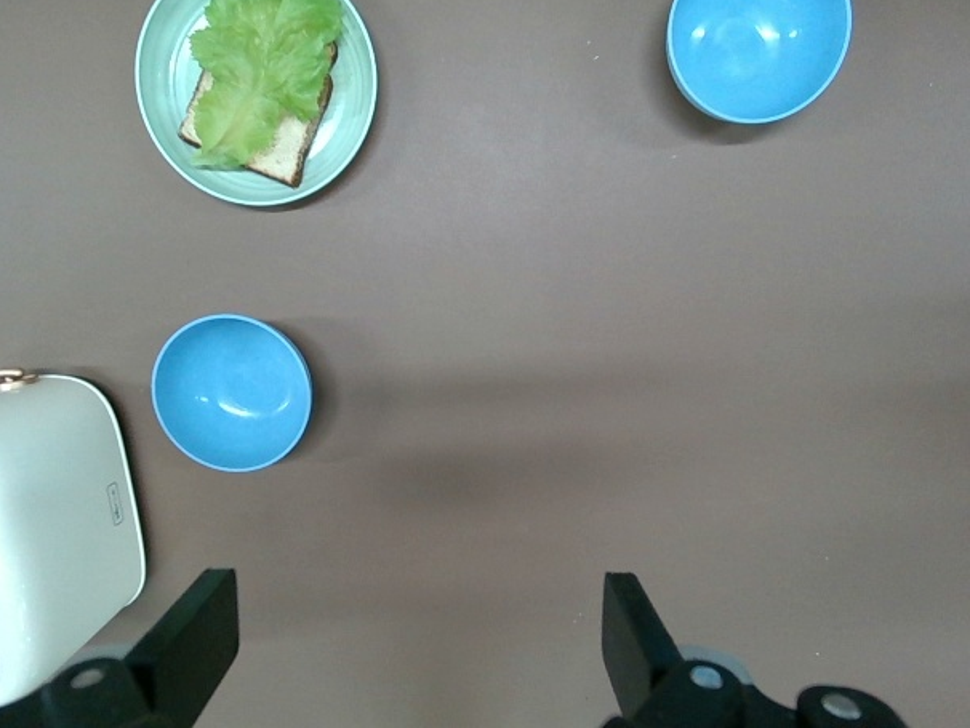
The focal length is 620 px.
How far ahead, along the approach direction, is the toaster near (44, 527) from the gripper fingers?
I'd say 285 mm.
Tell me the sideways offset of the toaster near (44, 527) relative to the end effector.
Close to 302 mm left.
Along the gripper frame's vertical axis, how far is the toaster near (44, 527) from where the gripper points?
The gripper should go 94 mm down.
